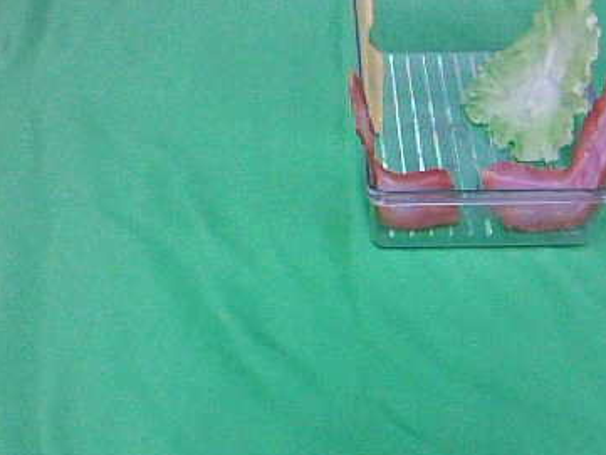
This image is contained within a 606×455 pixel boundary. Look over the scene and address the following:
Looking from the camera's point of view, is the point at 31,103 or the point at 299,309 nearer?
the point at 299,309

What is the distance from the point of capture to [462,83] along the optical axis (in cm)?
55.2

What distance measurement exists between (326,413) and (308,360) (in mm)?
31

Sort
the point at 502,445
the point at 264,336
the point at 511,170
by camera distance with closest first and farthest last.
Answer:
the point at 502,445 → the point at 264,336 → the point at 511,170

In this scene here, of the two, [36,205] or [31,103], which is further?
[31,103]

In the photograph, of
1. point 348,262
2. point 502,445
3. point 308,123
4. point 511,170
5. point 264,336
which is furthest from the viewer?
point 308,123

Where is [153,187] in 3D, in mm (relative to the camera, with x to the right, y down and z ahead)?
(-88, -24, 491)

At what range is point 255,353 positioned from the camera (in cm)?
41.6

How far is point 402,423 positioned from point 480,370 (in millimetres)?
51

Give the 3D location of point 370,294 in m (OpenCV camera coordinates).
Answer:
(0.036, 0.036, 0.440)

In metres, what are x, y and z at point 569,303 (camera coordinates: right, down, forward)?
(0.141, 0.040, 0.436)

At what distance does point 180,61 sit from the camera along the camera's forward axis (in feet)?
1.863

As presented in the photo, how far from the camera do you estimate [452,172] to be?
49.8cm

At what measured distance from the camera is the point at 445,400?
399 mm

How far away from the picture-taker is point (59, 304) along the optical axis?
17.21 inches

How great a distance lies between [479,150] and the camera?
0.511 m

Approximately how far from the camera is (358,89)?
1.479ft

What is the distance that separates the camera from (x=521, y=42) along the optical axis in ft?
1.751

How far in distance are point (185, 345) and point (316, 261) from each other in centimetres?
8.6

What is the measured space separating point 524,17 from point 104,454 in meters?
0.411

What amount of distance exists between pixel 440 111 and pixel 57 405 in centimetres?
29.4

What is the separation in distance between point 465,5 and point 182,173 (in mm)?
254

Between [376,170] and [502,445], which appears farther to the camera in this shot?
[376,170]
